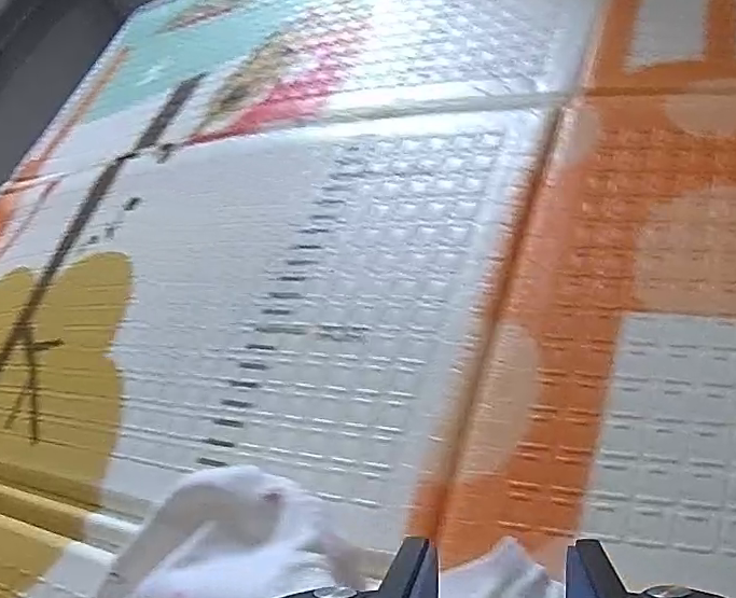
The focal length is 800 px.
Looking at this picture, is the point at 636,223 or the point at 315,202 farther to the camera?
the point at 315,202

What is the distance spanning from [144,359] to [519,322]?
0.221m

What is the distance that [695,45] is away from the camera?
44.0 cm

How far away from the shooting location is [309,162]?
19.50 inches

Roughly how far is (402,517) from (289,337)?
0.125 metres

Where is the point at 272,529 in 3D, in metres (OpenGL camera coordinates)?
(-0.034, -0.078, -0.267)

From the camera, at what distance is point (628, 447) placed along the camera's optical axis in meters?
0.294

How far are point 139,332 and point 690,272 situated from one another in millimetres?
310

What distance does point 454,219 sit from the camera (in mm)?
410

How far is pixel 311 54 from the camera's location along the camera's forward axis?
2.026ft

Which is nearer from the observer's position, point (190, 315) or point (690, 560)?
point (690, 560)

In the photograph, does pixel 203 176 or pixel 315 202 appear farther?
pixel 203 176

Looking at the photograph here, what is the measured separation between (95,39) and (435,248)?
1755 mm

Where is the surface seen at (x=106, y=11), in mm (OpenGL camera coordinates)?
(-685, 731, -1892)

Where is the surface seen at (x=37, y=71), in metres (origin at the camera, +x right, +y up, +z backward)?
(-0.786, 0.534, -1.728)

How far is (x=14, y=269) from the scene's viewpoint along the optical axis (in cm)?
62.3

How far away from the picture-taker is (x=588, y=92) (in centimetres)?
45.0

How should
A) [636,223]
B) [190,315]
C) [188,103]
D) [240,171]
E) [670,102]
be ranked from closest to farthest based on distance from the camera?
[636,223]
[670,102]
[190,315]
[240,171]
[188,103]

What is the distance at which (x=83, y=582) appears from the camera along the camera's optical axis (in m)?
0.368

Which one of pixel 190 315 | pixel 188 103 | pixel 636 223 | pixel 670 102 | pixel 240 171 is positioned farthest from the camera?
pixel 188 103

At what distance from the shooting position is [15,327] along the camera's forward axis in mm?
560

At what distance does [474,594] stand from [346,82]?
395 millimetres

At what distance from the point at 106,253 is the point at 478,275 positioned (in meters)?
0.293
